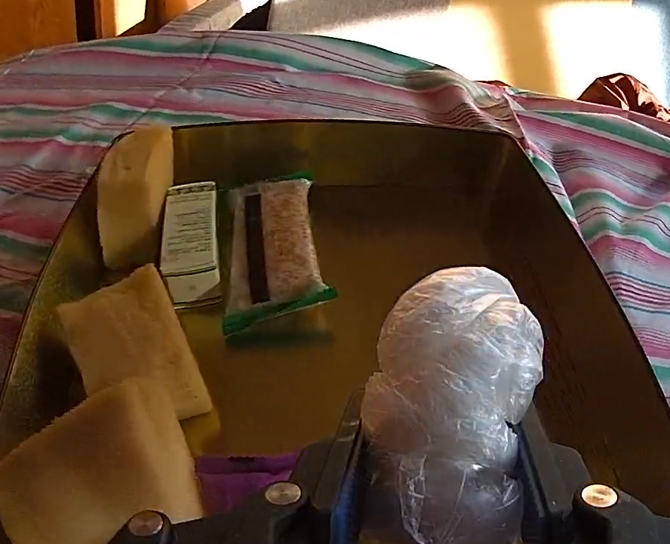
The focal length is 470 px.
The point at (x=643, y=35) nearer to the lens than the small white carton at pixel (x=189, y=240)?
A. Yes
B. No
B

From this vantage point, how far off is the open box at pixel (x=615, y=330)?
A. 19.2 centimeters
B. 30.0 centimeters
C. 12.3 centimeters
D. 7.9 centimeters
A

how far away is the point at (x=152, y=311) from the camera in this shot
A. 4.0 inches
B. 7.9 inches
B

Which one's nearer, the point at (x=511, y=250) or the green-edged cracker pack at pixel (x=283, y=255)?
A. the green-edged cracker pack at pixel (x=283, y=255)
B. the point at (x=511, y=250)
A

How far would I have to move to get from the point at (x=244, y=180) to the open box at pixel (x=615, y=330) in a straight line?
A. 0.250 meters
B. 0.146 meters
A

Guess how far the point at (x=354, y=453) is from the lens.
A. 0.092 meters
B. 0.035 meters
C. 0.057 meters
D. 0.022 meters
A

